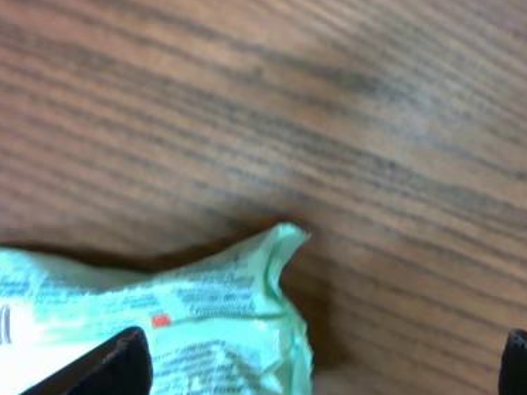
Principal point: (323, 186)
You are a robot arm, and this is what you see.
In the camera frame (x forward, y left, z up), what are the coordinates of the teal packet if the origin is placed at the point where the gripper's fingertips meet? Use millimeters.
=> 57, 90, -4
